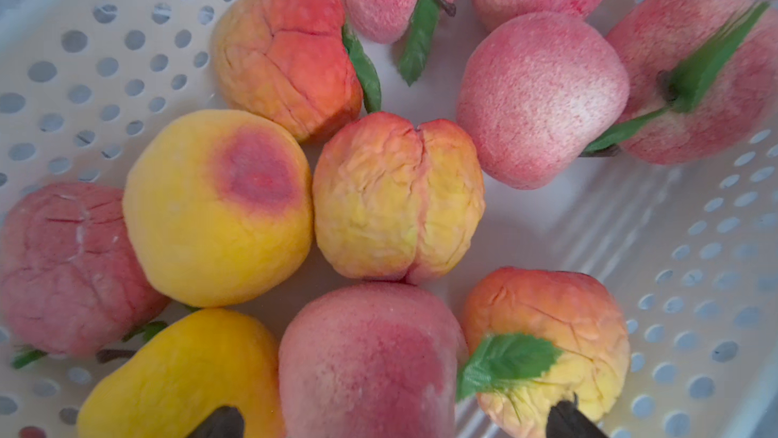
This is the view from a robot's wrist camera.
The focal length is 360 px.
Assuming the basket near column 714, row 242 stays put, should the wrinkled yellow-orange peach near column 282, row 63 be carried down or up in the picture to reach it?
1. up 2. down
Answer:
2. down
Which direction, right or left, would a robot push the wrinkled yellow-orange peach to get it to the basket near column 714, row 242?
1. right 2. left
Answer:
1. right
